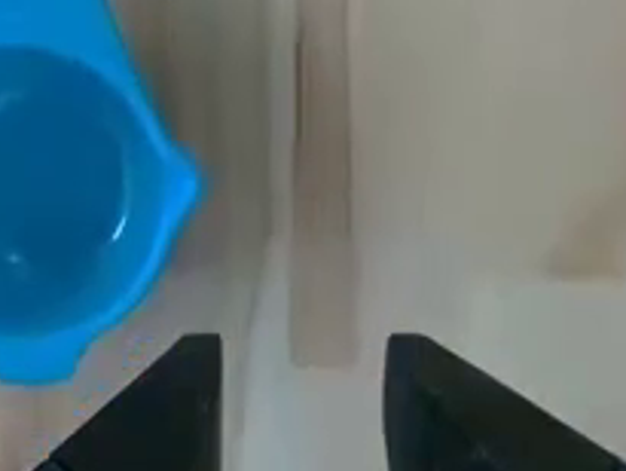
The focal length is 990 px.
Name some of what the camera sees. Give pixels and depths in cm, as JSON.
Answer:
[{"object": "teal measuring cup", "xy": [7, 203], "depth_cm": 21.9}]

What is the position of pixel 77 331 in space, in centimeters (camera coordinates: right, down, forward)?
(-5.0, 2.0, 20.6)

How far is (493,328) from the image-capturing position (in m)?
0.25

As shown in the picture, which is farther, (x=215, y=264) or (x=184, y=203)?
(x=215, y=264)

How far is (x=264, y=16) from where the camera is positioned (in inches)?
9.16

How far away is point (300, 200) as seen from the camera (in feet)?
0.79

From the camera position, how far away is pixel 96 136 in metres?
0.23

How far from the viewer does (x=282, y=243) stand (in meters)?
0.24

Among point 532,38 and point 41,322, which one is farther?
point 532,38

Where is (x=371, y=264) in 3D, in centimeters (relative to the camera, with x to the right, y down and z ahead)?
(1.4, 0.7, 24.6)

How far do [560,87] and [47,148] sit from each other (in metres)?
0.12

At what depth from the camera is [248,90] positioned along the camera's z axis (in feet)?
0.77

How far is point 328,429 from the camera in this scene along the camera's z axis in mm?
253

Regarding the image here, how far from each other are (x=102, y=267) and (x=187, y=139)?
0.124 feet

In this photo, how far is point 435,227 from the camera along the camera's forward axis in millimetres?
246

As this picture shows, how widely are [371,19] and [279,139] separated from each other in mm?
36

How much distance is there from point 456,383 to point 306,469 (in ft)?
0.55
